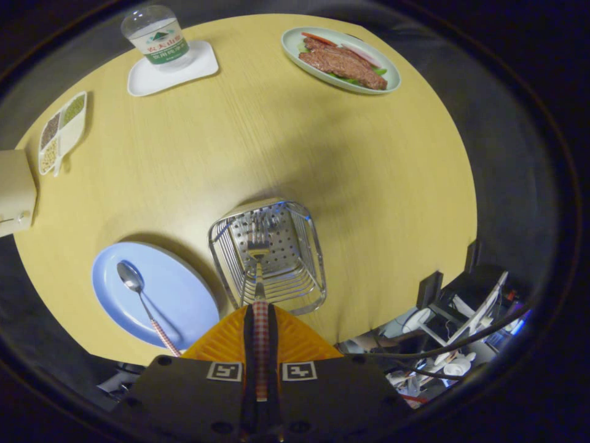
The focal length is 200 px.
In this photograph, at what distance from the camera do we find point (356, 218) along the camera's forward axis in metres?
0.268

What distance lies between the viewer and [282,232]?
0.239m

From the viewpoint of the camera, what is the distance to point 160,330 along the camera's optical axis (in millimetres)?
208

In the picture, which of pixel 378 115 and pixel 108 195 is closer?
pixel 108 195

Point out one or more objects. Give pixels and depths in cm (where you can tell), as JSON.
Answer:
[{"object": "spoon", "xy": [137, 286], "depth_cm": 20.5}, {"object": "round worktop", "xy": [260, 141], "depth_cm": 22.9}, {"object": "wire cutlery holder", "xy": [269, 255]}, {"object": "blue plate", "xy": [186, 295], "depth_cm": 23.2}]

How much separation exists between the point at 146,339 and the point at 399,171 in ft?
1.677

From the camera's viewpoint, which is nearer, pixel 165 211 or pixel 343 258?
pixel 165 211

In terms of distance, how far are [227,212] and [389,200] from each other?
0.227m

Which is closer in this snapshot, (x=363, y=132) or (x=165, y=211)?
(x=165, y=211)

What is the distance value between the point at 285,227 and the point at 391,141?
22.1 centimetres

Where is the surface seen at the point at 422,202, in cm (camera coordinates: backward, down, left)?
(-28.4, -3.7, -21.3)

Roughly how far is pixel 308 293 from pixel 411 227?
20.1 cm

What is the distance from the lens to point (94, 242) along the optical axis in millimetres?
190

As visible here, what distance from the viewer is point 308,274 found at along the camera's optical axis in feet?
0.854

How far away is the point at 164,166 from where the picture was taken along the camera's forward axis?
0.206 meters

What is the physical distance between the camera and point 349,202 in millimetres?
263

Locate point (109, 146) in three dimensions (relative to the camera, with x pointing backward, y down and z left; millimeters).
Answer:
(-174, -132, 256)

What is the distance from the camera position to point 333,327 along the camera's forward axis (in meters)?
0.293
